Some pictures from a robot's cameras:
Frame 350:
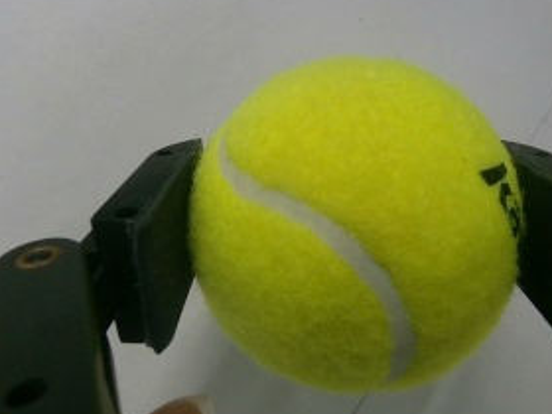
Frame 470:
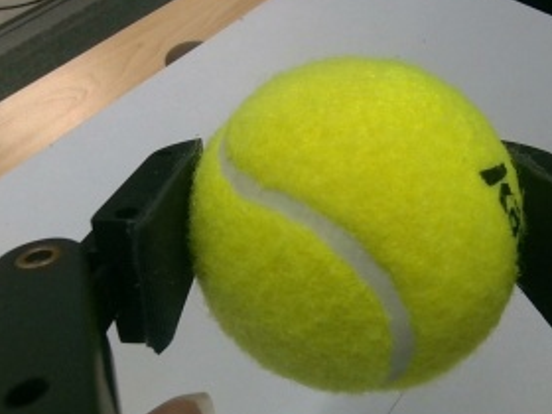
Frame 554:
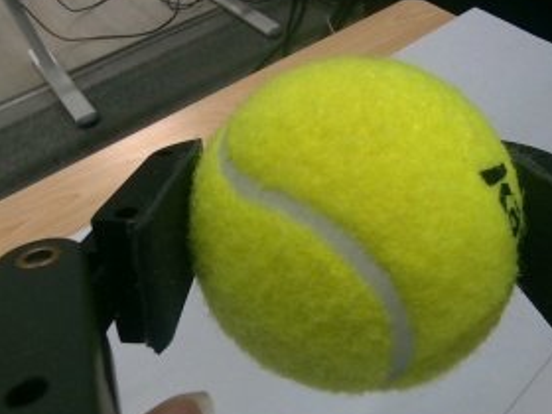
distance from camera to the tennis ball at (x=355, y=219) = 7 cm
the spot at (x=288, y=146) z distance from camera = 8 cm
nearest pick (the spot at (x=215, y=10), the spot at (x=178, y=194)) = The spot at (x=178, y=194)
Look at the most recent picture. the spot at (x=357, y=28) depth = 54 cm
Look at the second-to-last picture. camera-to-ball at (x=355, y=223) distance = 7 cm
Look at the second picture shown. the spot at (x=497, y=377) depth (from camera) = 22 cm
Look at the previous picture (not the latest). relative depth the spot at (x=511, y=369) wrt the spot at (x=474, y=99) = -11 cm
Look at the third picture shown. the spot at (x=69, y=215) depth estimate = 39 cm
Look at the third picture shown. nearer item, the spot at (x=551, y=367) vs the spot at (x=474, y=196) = The spot at (x=474, y=196)
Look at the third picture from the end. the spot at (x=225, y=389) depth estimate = 13 cm
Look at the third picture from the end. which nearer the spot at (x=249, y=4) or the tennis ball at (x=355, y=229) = The tennis ball at (x=355, y=229)
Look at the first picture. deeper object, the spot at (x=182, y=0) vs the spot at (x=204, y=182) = The spot at (x=182, y=0)
